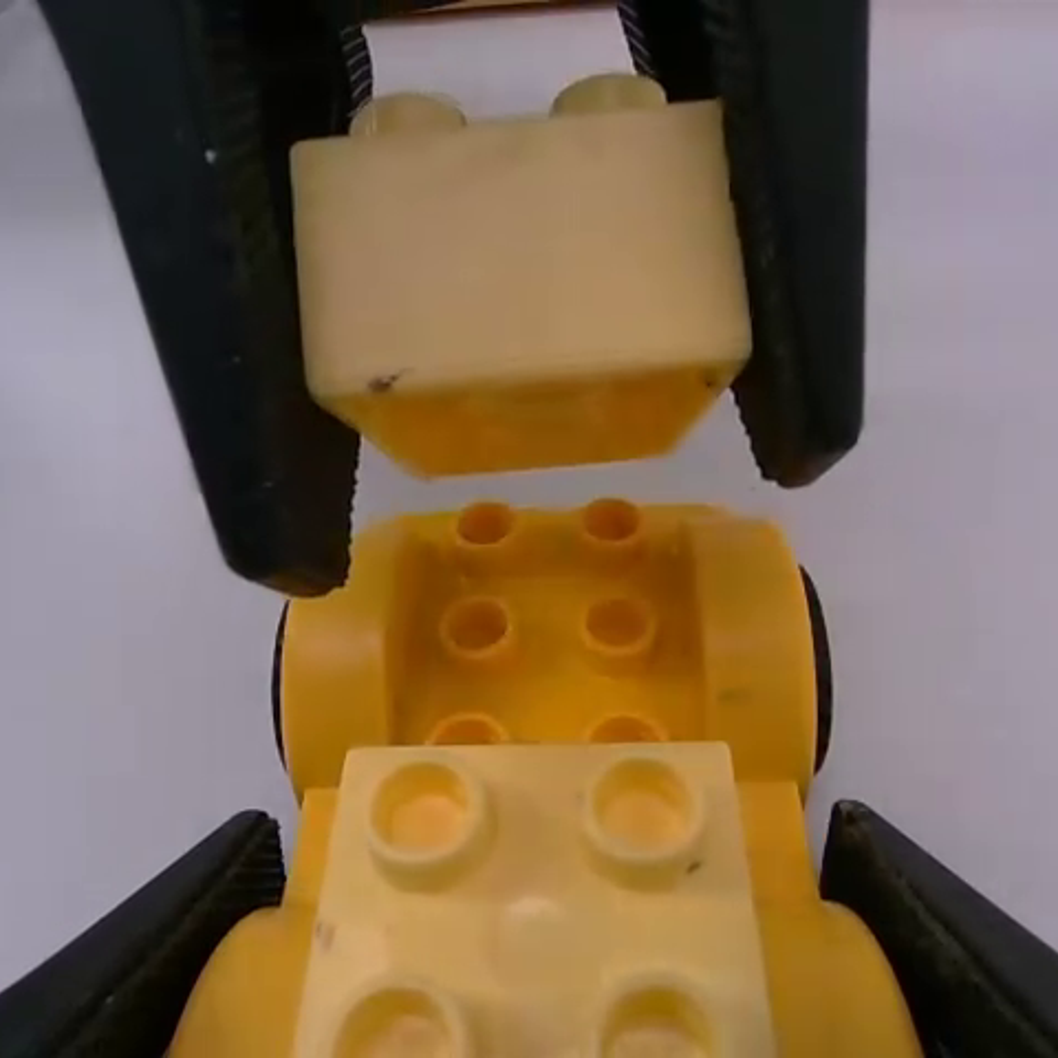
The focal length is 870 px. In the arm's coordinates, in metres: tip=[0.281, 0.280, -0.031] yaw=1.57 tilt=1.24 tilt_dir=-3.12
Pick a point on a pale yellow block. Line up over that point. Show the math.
Pale yellow block: at (530, 913)
Going straight down, the gripper lands at: (549, 856)
Gap right in the picture ~ 0.001 m
Gap up in the picture ~ -0.017 m
Picture right, in the arm's axes = (cos(yaw), sin(yaw)) = (cos(1.57), sin(1.57)) = (0.001, 1.000)
Picture up, in the arm's axes = (-sin(yaw), cos(yaw)) = (-1.000, 0.001)
Move = gap right * picture right + gap up * picture up = 0.001 * (0.001, 1.000) + (-0.017) * (-1.000, 0.001) = (0.017, 0.001) m
New position = tip + move = (0.281, 0.280) + (0.017, 0.001) = (0.298, 0.281) m
Distance to move = sqrt(0.017**2 + 0.001**2) = 0.017 m
Already lined up (within 0.02 m)? 0.017 < 0.02, so yes
